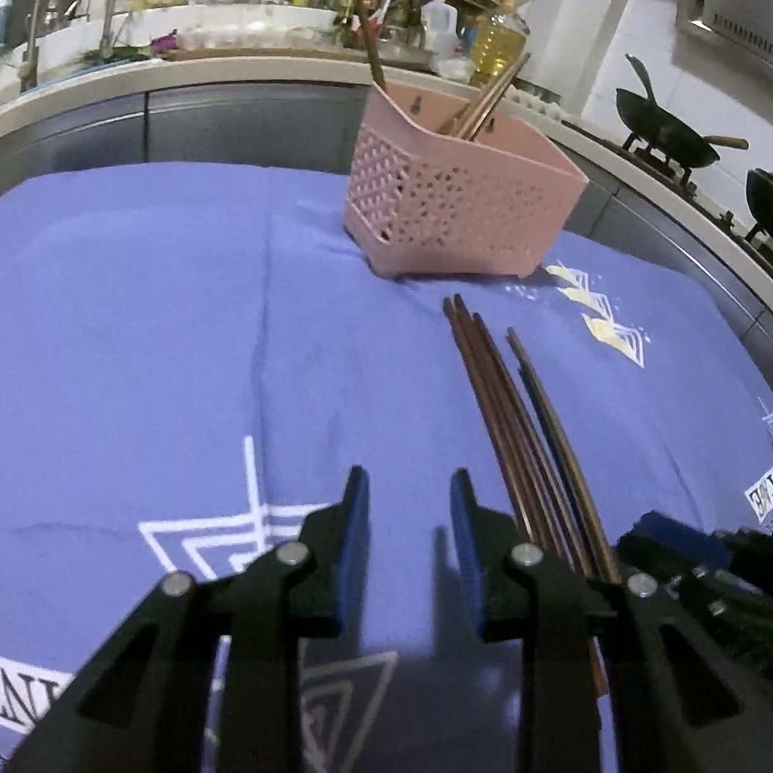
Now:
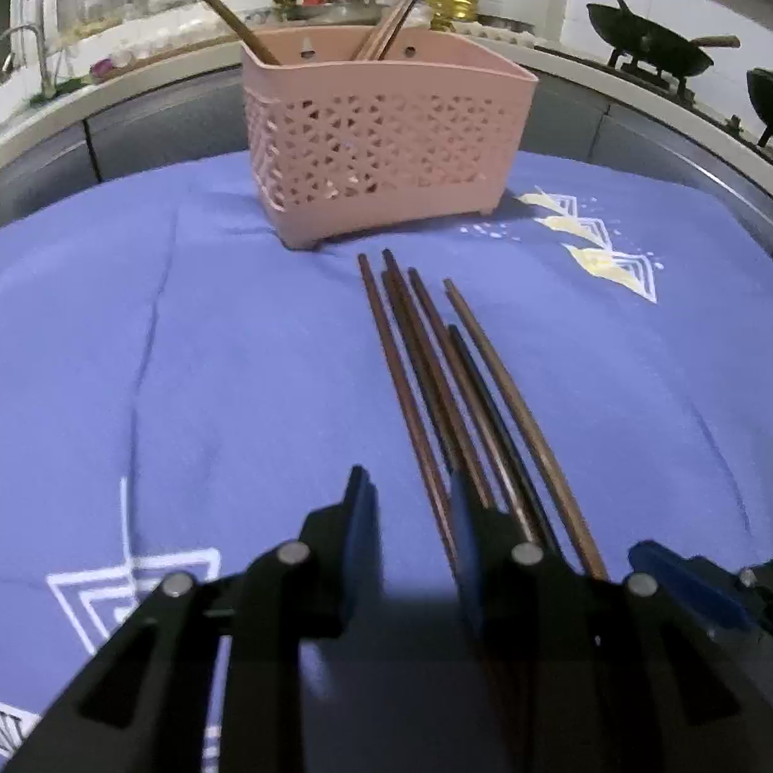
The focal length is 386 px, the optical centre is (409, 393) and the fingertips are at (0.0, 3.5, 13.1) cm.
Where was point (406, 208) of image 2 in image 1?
[470, 263]
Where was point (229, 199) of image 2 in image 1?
[314, 216]
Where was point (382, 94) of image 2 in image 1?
[486, 173]
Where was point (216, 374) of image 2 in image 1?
[333, 366]
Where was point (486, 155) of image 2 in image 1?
[537, 234]
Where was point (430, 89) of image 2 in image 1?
[516, 177]
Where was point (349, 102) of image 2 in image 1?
[463, 174]
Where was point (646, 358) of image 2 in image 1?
[634, 408]
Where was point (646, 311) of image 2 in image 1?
[635, 373]
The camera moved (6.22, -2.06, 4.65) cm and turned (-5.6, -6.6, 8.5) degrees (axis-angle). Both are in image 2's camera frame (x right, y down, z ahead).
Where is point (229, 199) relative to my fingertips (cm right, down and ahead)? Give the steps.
In image 1: (314, 216)
Lens distortion: too large to triangulate
Depth by eye ≈ 22.9 cm
Right of the camera ≈ -12.8 cm
Down from the camera ≈ -13.8 cm
Offset = (right, down, depth) - fingertips = (-12.8, -13.8, 22.9) - (0.0, 3.5, 13.1) = (-12.8, -17.3, 9.8) cm
Would closing now pinch that exact spot? no
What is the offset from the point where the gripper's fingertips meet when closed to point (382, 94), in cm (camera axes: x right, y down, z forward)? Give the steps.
In image 1: (486, 173)
Lens distortion: too large to triangulate
Depth by eye ≈ 14.4 cm
Right of the camera ≈ -1.3 cm
Down from the camera ≈ -14.3 cm
Offset = (right, down, depth) - fingertips = (-1.3, -14.3, 14.4) - (0.0, 3.5, 13.1) = (-1.3, -17.8, 1.3) cm
Would closing now pinch that exact spot? no
